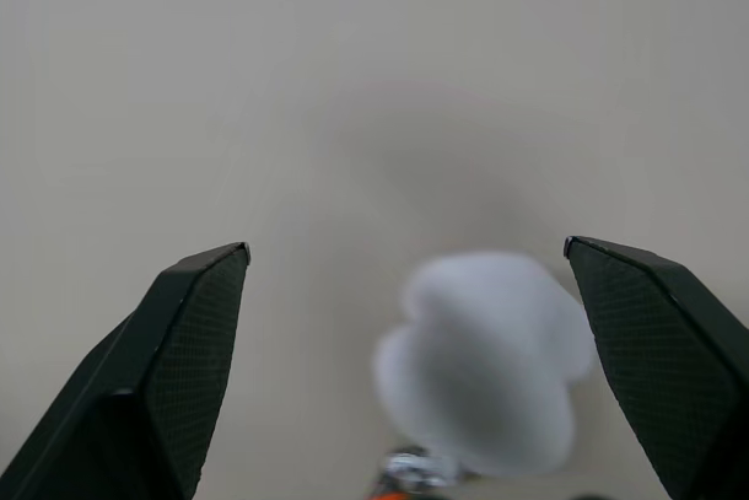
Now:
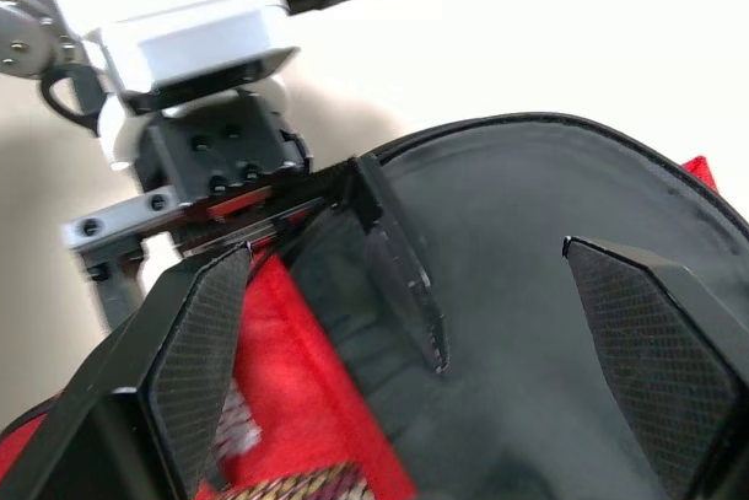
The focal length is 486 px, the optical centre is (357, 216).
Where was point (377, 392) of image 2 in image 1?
out of view
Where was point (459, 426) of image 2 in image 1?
out of view
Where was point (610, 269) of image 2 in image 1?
on the gripper
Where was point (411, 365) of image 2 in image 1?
out of view
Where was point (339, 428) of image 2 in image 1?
out of view
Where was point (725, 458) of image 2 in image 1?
on the gripper
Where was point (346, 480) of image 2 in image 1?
out of view
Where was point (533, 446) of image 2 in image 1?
out of view
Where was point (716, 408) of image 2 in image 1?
on the gripper
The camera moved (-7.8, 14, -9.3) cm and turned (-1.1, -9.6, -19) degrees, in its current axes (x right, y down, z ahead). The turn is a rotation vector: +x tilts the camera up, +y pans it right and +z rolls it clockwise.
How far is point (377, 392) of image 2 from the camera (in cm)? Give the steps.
Same point in image 1: out of view, so can't triangulate
Depth by eye ≈ 18.3 cm
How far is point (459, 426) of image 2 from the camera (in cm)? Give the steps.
Same point in image 1: out of view, so can't triangulate
Depth by eye ≈ 17.4 cm
